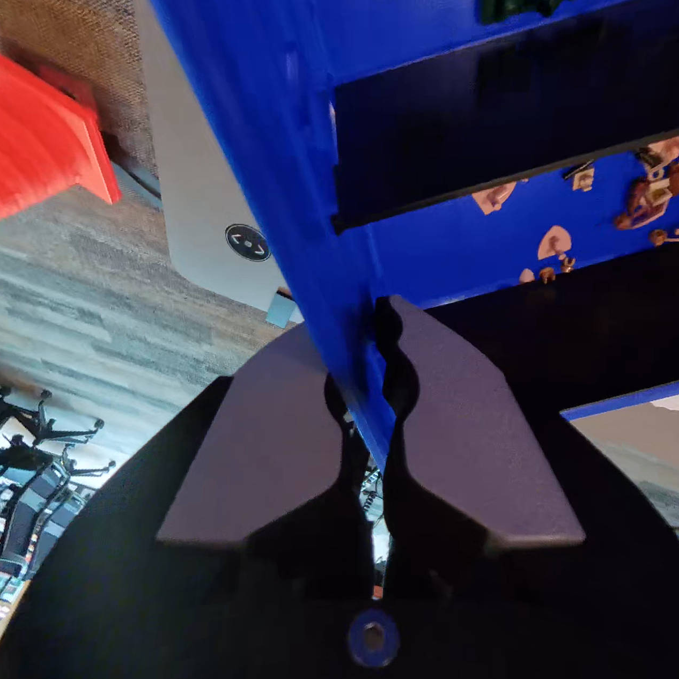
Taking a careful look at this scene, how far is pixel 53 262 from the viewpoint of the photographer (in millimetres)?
1742

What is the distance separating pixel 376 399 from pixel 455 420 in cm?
5.3

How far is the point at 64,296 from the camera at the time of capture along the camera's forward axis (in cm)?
192.1

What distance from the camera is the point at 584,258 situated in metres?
0.205

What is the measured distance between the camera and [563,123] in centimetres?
10.1

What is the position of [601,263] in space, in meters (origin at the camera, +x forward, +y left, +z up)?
(0.205, -0.132, 0.038)

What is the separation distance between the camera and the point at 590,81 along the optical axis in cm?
10.7

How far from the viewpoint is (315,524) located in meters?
0.069

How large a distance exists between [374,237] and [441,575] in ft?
0.480

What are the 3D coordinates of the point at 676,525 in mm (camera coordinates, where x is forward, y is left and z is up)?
(2114, -1779, -976)

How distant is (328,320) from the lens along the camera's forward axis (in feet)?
0.303

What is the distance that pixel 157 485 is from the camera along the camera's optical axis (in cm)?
7.4

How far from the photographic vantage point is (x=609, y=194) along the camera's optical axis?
18.2 centimetres

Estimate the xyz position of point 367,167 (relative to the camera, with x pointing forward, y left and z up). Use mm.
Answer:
(112, -8, 45)

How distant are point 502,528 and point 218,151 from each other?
26.4 centimetres

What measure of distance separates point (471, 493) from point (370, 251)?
5.19 inches

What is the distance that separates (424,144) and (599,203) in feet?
0.398
